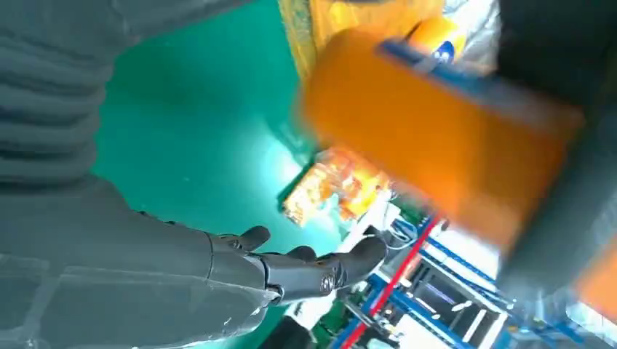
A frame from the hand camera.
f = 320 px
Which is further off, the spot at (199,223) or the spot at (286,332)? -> the spot at (286,332)
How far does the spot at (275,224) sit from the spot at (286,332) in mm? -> approximately 462 mm
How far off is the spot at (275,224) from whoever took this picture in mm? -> approximately 518 mm
